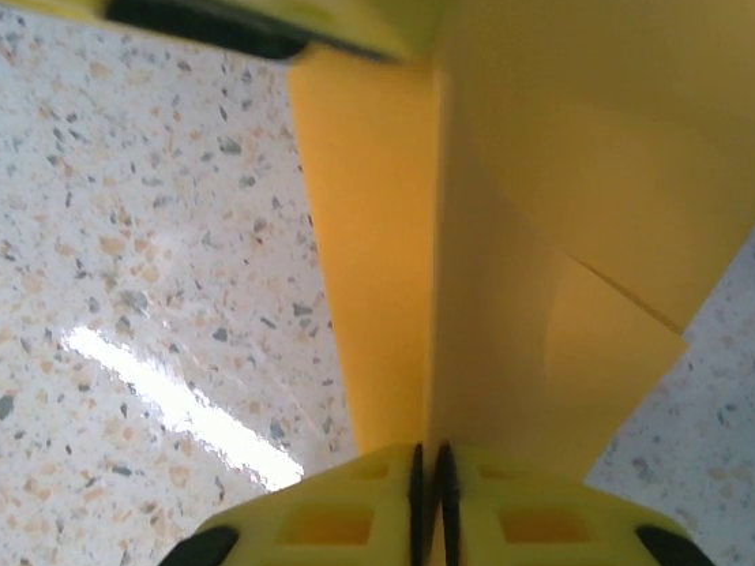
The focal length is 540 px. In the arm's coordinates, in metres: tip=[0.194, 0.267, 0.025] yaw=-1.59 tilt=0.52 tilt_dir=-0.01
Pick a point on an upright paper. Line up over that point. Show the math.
Upright paper: pixel (533, 212)
Going straight down, the gripper lands at: (433, 445)
Error right in the picture ≈ 0.021 m
Error up in the picture ≈ 0.048 m
Picture right, in the arm's axes = (cos(yaw), sin(yaw)) = (cos(-1.59), sin(-1.59)) = (-0.019, -1.000)
Picture up, in the arm's axes = (-sin(yaw), cos(yaw)) = (1.000, -0.019)
Move = error right · picture right + error up · picture up = 0.021 · (-0.019, -1.000) + 0.048 · (1.000, -0.019) = (0.048, -0.022) m
New position = tip + move = (0.194, 0.267) + (0.048, -0.022) = (0.242, 0.245) m
Distance to move = √(0.048² + (-0.022)²) = 0.053 m
Lined up to begin with (within 0.02 m)? 0.053 ≥ 0.02, so no
